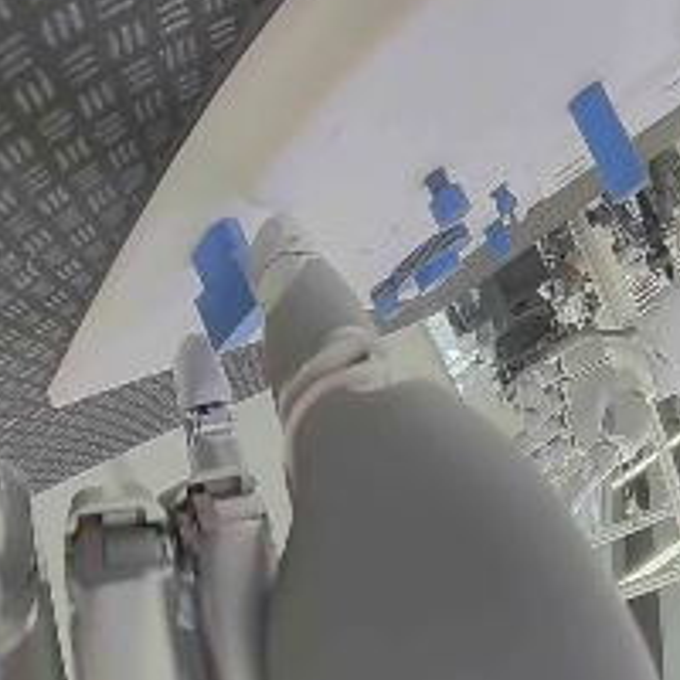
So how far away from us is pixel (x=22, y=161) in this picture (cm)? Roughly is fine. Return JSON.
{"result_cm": 7}
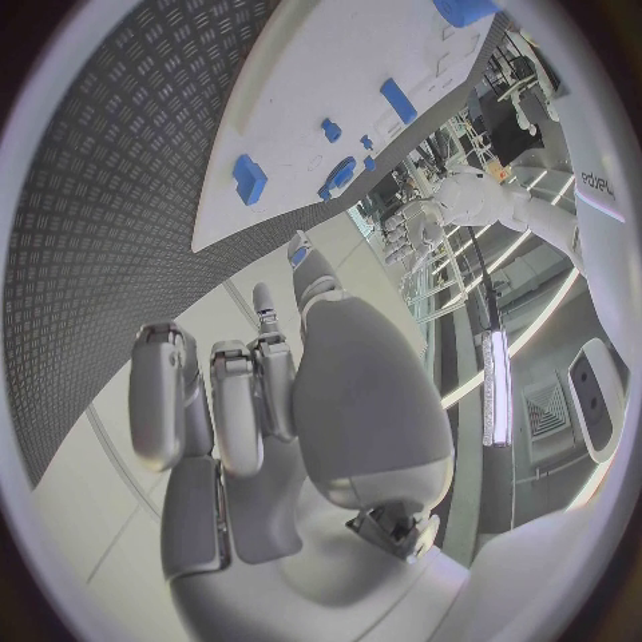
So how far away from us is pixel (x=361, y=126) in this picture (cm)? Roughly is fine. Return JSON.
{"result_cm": 17}
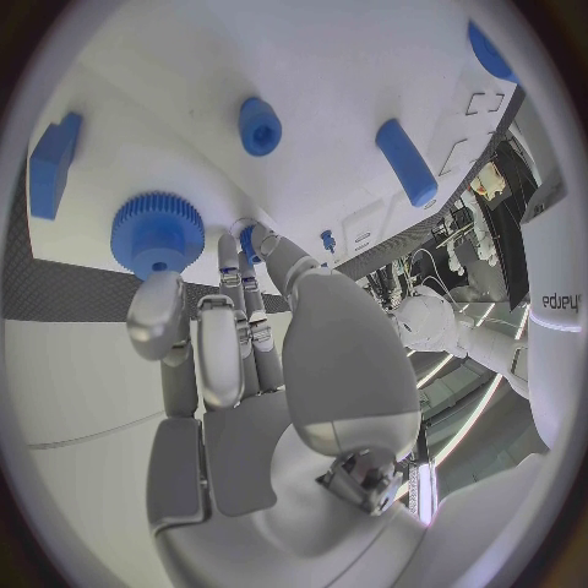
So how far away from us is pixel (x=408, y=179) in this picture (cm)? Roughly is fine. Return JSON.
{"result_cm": 6}
